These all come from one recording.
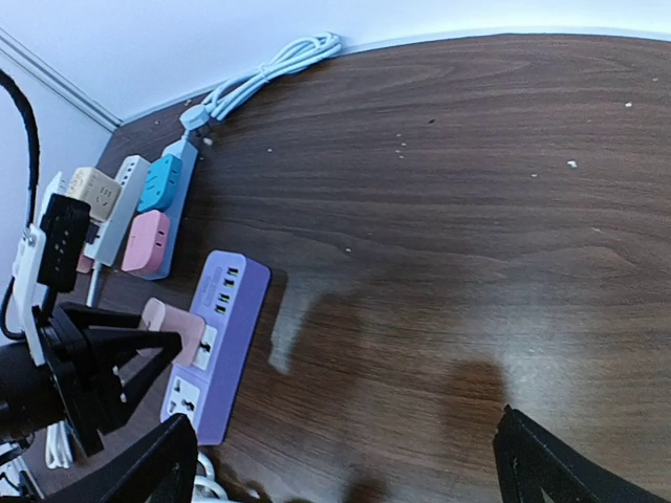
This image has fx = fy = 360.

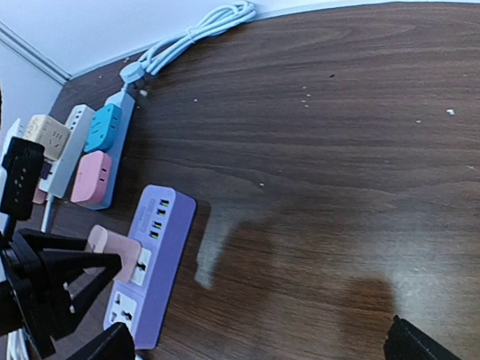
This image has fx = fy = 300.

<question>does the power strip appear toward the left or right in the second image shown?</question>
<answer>Left.</answer>
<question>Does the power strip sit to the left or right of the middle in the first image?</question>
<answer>Left.</answer>
